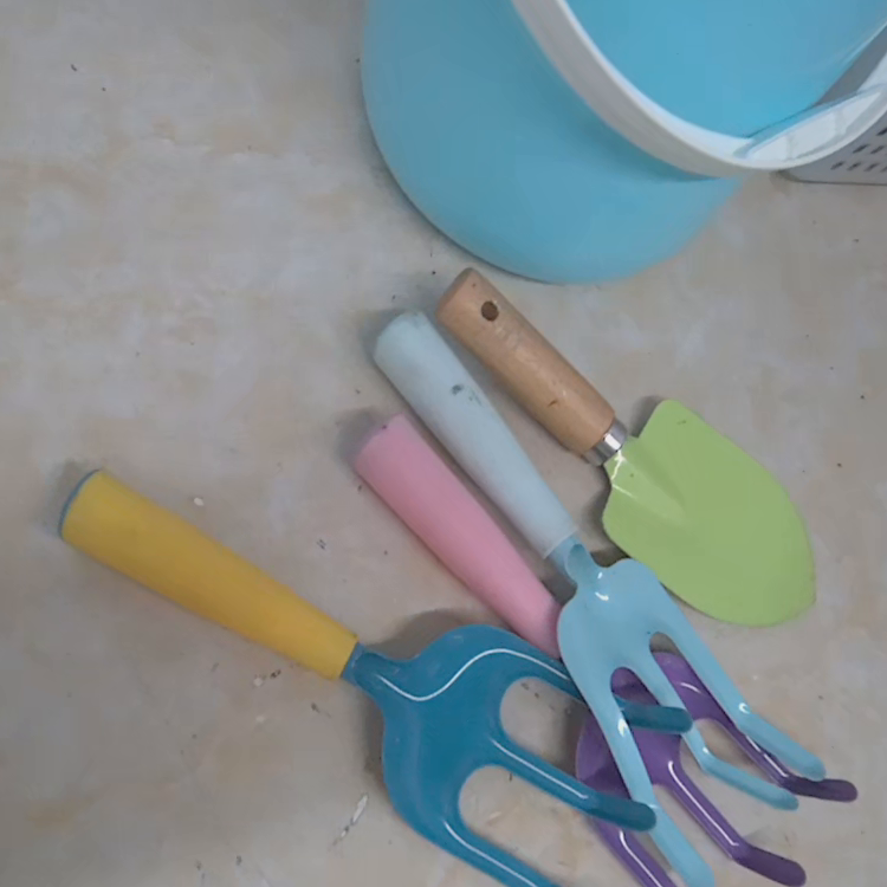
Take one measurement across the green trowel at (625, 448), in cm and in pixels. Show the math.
True size ~ 18.6 cm
Opposite edges: (448, 293), (806, 607)
Size in the image = sqrt((806 - 448)**2 + (607 - 293)**2) = 476 px
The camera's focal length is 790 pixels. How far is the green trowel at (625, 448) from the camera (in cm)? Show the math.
Distance = focal length * true size / size in the image = 790 * 18.6 / 476 = 30.9 cm
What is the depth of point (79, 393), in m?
0.278
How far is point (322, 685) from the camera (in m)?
0.268
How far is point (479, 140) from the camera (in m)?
0.276
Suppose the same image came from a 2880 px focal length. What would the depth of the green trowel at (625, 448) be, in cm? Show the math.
Distance = focal length * true size / size in the image = 2880 * 18.6 / 476 = 112.5 cm
